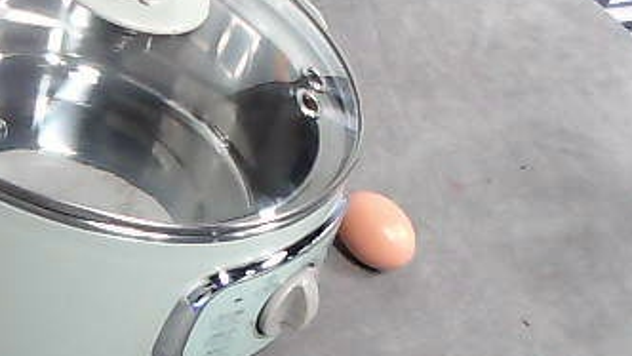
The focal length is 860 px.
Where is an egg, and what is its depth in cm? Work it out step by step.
Position in the image: (379, 229)
Edge pixels: (367, 269), (390, 201)
Apparent span = sqrt((390 - 367)**2 + (269 - 201)**2) = 72 px
True span ~ 4.7 cm
Distance = focal length * true span / apparent span = 860 * 4.7 / 72 = 56.1 cm
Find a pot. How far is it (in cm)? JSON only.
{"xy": [6, 280], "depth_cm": 33.5}
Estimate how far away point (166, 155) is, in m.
0.50
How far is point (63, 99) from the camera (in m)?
0.48
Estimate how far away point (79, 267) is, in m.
0.33
